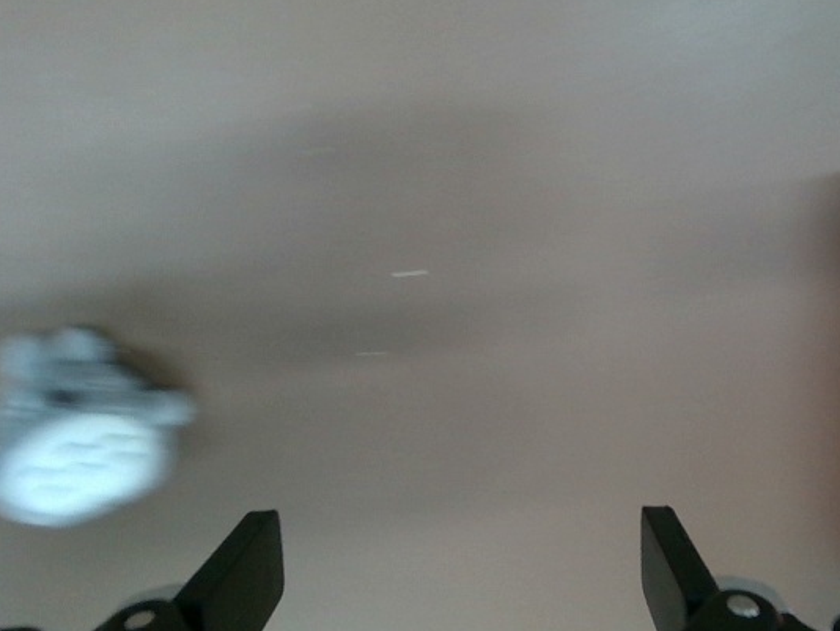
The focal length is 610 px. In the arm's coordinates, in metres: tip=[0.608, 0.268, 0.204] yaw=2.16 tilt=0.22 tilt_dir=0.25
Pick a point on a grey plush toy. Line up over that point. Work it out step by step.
Grey plush toy: pixel (84, 427)
Spot straight below the gripper: (506, 285)
Gap right in the image: about -0.252 m
Gap up in the image: about -0.079 m
Image right, in the arm's axes = (cos(yaw), sin(yaw)) = (cos(2.16), sin(2.16)) = (-0.556, 0.831)
Image up, in the arm's axes = (-sin(yaw), cos(yaw)) = (-0.831, -0.556)
Move = gap right * image right + gap up * image up = -0.252 * (-0.556, 0.831) + (-0.079) * (-0.831, -0.556) = (0.206, -0.165) m
Goal = tip + move = (0.608, 0.268) + (0.206, -0.165) = (0.814, 0.103) m
Length of the move = sqrt(0.206^2 + (-0.165)^2) = 0.264 m
Already lined up (within 0.02 m)? 0.264 >= 0.02, so no
